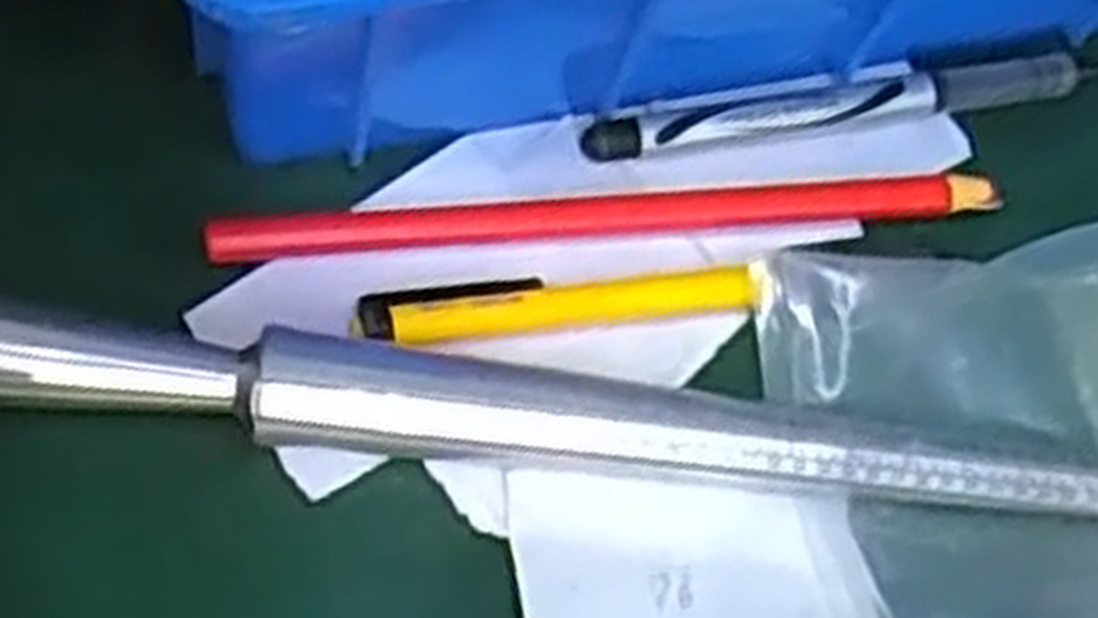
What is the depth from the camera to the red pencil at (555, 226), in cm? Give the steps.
Edges: (202, 245), (1000, 192)
Actual size across the view ≈ 16.8 cm
Size in pixels = √((1000 - 202)² + (245 - 192)²) = 800 px
Focal length ≈ 1590 px
Distance from the camera = focal length · actual size / size in pixels = 1590 · 16.8 / 800 = 33.4 cm
